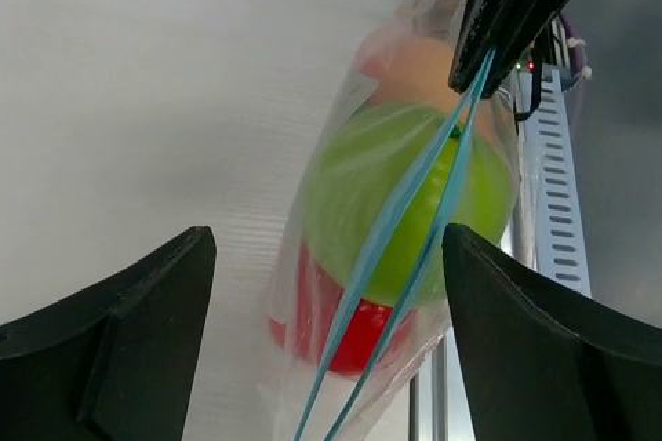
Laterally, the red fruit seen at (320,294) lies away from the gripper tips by 0.002m to the left.
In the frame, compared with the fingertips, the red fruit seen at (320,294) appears lower.
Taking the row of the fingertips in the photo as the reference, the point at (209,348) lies below it.
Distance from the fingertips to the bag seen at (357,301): 0.044m.
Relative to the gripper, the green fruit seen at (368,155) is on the right.
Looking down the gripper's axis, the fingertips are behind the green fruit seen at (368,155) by 0.047m.
